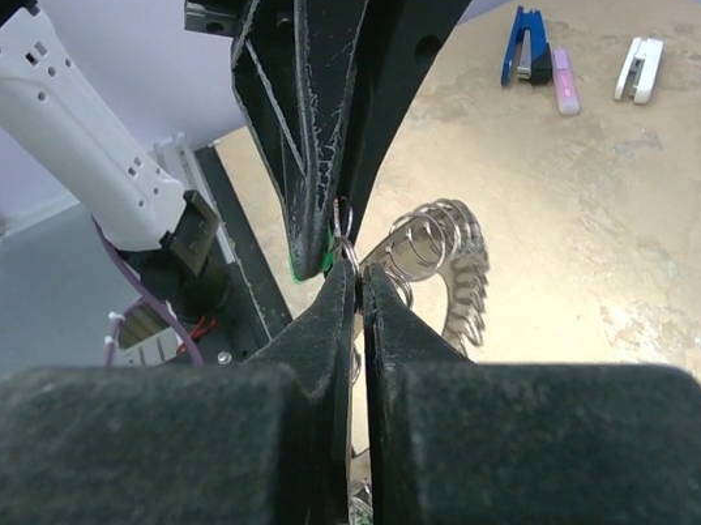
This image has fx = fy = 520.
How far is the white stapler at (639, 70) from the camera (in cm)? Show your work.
Actual size ≈ 4.1 cm
Edges: (624, 66), (656, 75)
Size in pixels = √((656 − 624)² + (75 − 66)²) = 33 px
Depth = focal length × actual size / size in pixels = 520 × 4.1 / 33 = 64.6 cm
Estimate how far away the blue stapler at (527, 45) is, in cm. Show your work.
Actual size ≈ 5.5 cm
Edges: (508, 45), (548, 45)
Size in pixels = 548 − 508 = 40 px
Depth = focal length × actual size / size in pixels = 520 × 5.5 / 40 = 71.5 cm
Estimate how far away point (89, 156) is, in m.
0.365
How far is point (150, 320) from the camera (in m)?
0.566
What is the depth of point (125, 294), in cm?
60.1
